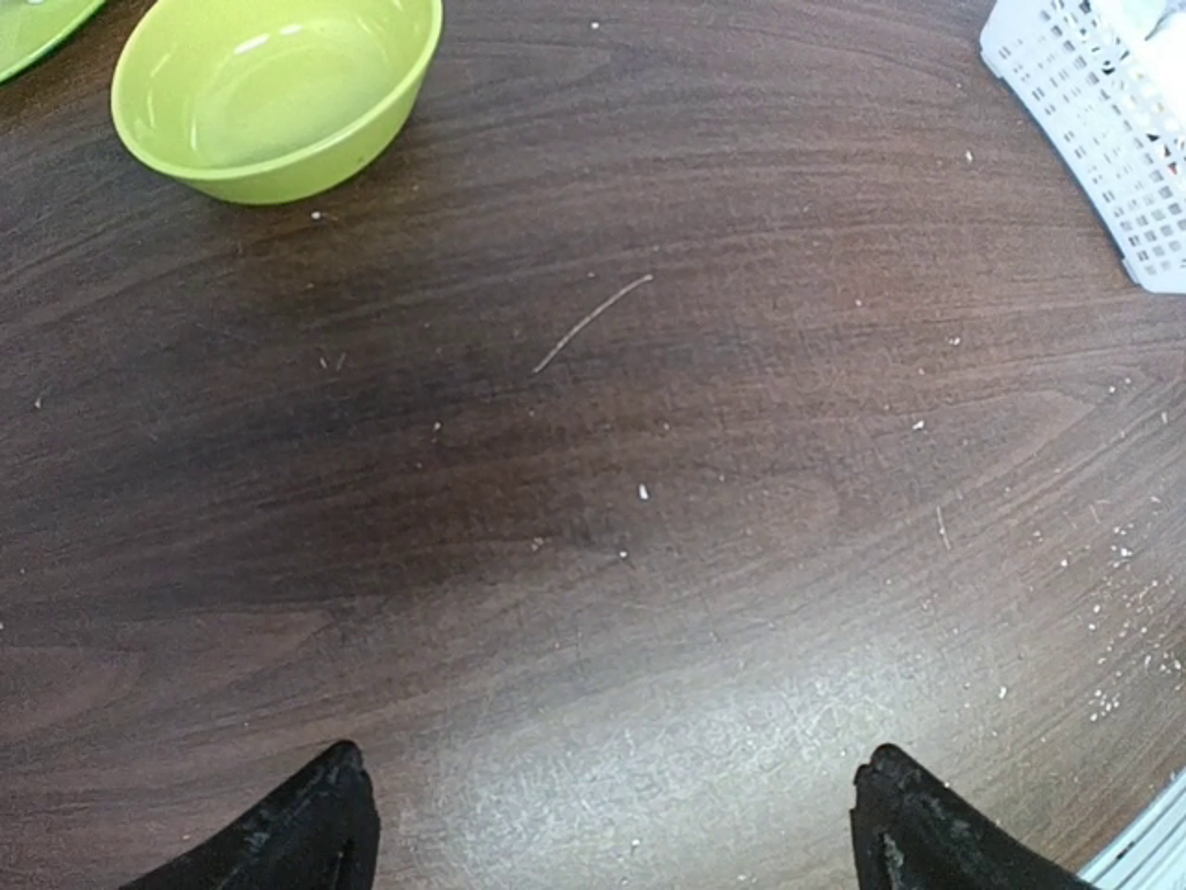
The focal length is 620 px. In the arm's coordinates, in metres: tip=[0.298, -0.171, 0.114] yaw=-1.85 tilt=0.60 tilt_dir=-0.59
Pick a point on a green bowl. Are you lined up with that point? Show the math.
Green bowl: at (252, 101)
Spot straight below the gripper: (547, 670)
Error right in the picture ≈ -0.122 m
Error up in the picture ≈ 0.200 m
Picture right, in the arm's axes = (cos(yaw), sin(yaw)) = (cos(-1.85), sin(-1.85)) = (-0.276, -0.961)
Picture up, in the arm's axes = (-sin(yaw), cos(yaw)) = (0.961, -0.276)
Move = error right × picture right + error up × picture up = -0.122 × (-0.276, -0.961) + 0.200 × (0.961, -0.276) = (0.226, 0.062) m
New position = tip + move = (0.298, -0.171) + (0.226, 0.062) = (0.524, -0.109) m
Distance to move = √(0.226² + 0.062²) = 0.234 m
Lined up (within 0.02 m)? 0.234 ≥ 0.02, so no
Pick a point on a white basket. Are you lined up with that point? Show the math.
White basket: at (1072, 56)
Spot straight below the gripper: (547, 670)
Error right in the picture ≈ 0.259 m
Error up in the picture ≈ 0.290 m
Picture right, in the arm's axes = (cos(yaw), sin(yaw)) = (cos(-1.85), sin(-1.85)) = (-0.276, -0.961)
Picture up, in the arm's axes = (-sin(yaw), cos(yaw)) = (0.961, -0.276)
Move = error right × picture right + error up × picture up = 0.259 × (-0.276, -0.961) + 0.290 × (0.961, -0.276) = (0.207, -0.329) m
New position = tip + move = (0.298, -0.171) + (0.207, -0.329) = (0.505, -0.500) m
Distance to move = √(0.207² + (-0.329)²) = 0.389 m
Lined up (within 0.02 m)? 0.389 ≥ 0.02, so no
